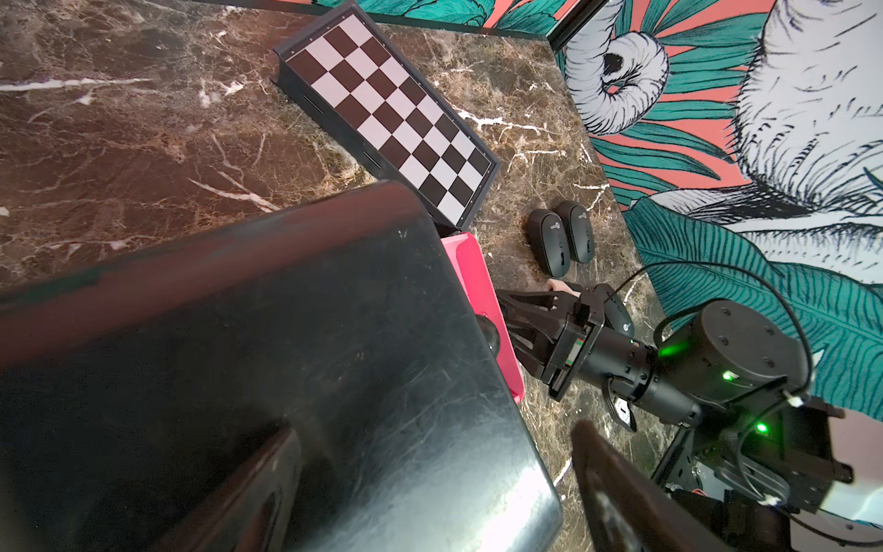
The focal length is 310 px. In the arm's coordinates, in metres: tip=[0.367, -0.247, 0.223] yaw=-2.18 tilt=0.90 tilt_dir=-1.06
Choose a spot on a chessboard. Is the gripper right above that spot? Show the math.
Chessboard: pixel (369, 89)
Where the gripper would land: (403, 431)
Error right in the image ~ 0.014 m, after correcting for the viewing angle (in raw pixels, the point is left of the landing spot)
Error up in the image ~ 0.289 m
Image right, in the arm's axes = (cos(yaw), sin(yaw)) = (cos(-2.18), sin(-2.18)) = (-0.572, -0.820)
Image up, in the arm's axes = (-sin(yaw), cos(yaw)) = (0.820, -0.572)
Move = error right * image right + error up * image up = 0.014 * (-0.572, -0.820) + 0.289 * (0.820, -0.572) = (0.229, -0.177) m
Target = tip + move = (0.367, -0.247) + (0.229, -0.177) = (0.596, -0.424) m
Distance to move = sqrt(0.229**2 + (-0.177)**2) = 0.289 m
Lined up (within 0.02 m)? 0.289 >= 0.02, so no
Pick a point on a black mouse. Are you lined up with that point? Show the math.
Black mouse: pixel (547, 236)
Where the gripper would land: (403, 431)
Error right in the image ~ 0.275 m
Error up in the image ~ 0.188 m
Image right, in the arm's axes = (cos(yaw), sin(yaw)) = (cos(-2.18), sin(-2.18)) = (-0.572, -0.820)
Image up, in the arm's axes = (-sin(yaw), cos(yaw)) = (0.820, -0.572)
Move = error right * image right + error up * image up = 0.275 * (-0.572, -0.820) + 0.188 * (0.820, -0.572) = (-0.003, -0.333) m
Target = tip + move = (0.367, -0.247) + (-0.003, -0.333) = (0.364, -0.580) m
Distance to move = sqrt((-0.003)**2 + (-0.333)**2) = 0.333 m
Lined up (within 0.02 m)? 0.333 >= 0.02, so no
